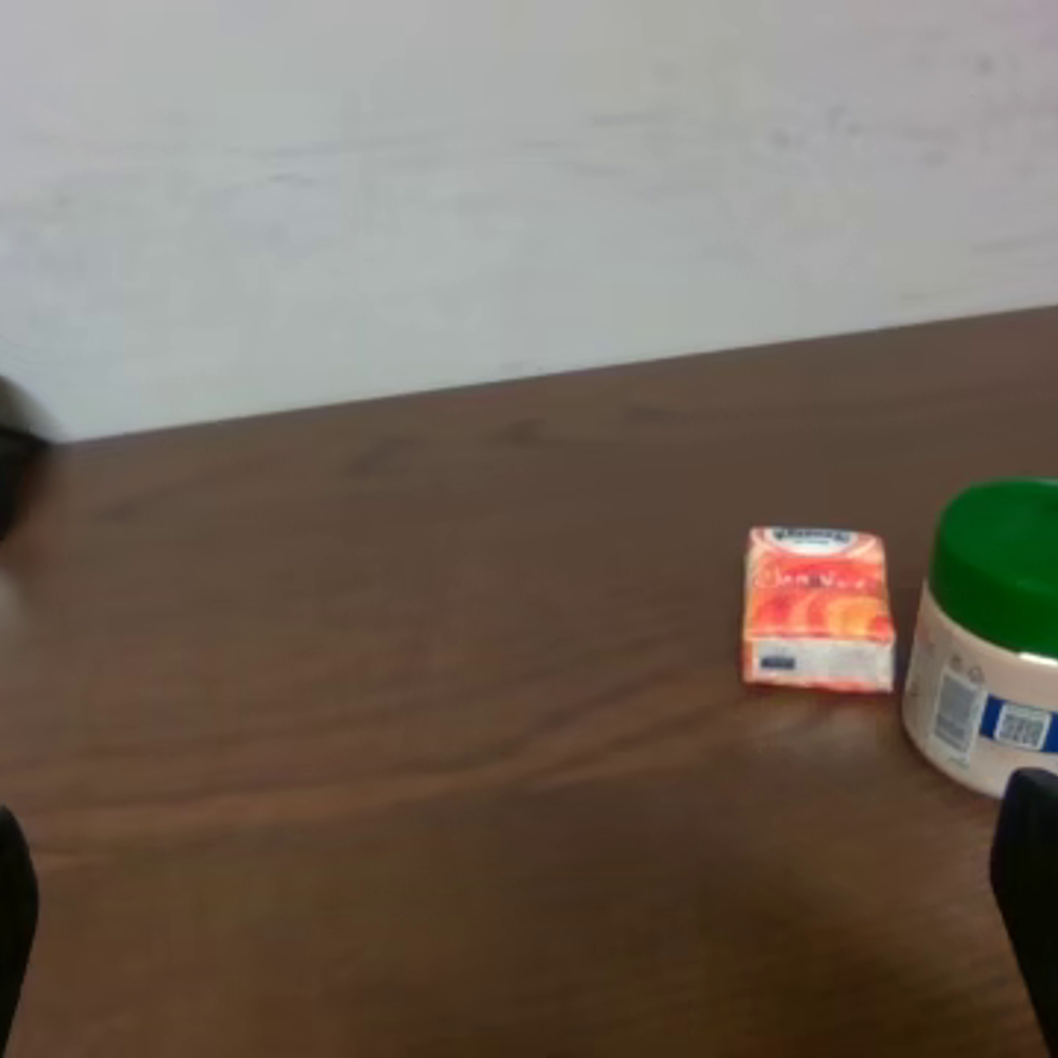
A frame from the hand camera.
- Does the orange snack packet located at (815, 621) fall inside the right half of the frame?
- yes
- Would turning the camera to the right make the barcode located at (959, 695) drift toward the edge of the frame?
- no
